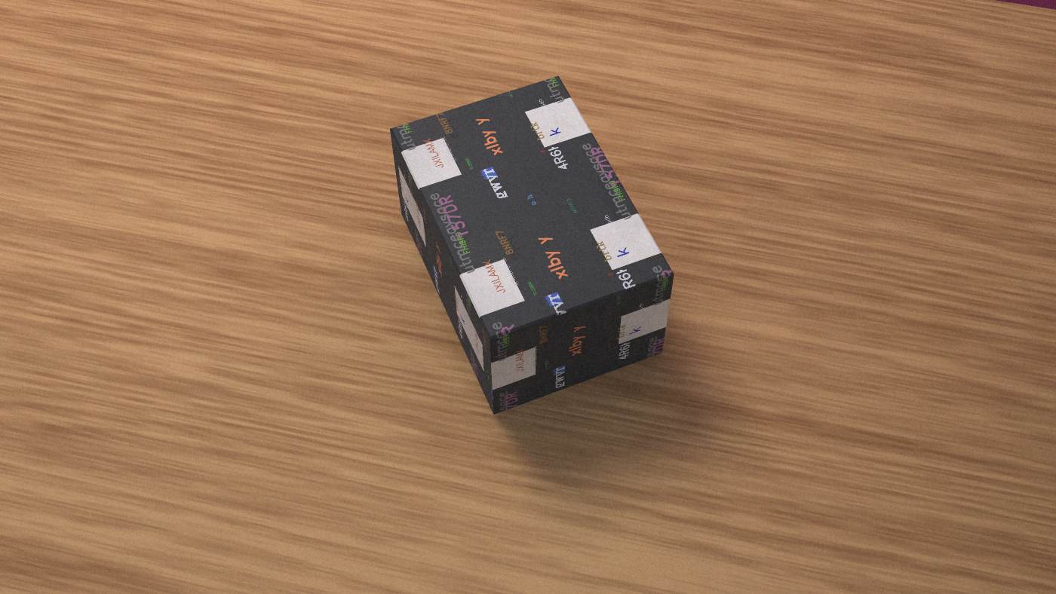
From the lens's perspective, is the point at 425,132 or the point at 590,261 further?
the point at 425,132

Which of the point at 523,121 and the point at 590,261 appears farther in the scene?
the point at 523,121

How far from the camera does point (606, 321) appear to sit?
544 mm

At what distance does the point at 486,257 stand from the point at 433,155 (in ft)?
0.191

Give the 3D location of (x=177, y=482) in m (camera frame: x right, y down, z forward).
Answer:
(-0.145, 0.077, 0.553)

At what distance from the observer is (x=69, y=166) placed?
0.646 meters

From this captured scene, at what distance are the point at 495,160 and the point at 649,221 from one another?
9.5 centimetres

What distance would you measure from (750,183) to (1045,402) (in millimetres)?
166

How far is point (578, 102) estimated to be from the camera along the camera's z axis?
66.8 centimetres

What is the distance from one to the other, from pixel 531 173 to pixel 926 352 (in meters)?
0.191

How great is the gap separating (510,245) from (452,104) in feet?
0.488

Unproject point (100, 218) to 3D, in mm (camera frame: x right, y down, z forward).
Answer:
(-201, -37, 629)

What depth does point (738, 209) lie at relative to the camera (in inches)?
24.82

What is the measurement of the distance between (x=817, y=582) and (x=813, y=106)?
25.1 cm

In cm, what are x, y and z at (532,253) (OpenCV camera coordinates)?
(0.2, -1.8, 54.0)

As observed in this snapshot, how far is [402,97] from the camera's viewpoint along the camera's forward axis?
2.198 feet

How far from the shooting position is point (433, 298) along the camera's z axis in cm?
60.3

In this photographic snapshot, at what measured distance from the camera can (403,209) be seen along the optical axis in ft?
2.030

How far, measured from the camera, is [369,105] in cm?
66.7

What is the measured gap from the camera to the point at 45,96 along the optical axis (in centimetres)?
67.1

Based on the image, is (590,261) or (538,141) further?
(538,141)
